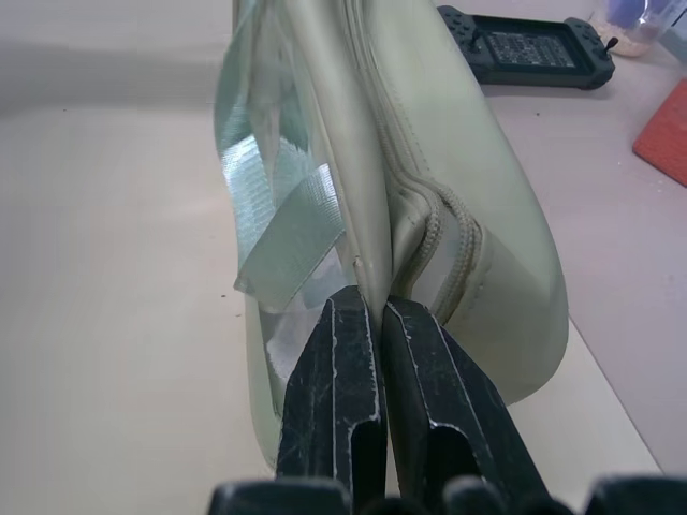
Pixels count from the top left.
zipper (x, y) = x=433, y=230
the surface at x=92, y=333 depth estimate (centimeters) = 22.4
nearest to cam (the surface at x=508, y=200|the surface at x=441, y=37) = surface at x=508, y=200
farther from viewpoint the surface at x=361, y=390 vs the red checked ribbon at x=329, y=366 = Can't see any red checked ribbon.
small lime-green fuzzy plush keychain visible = No.
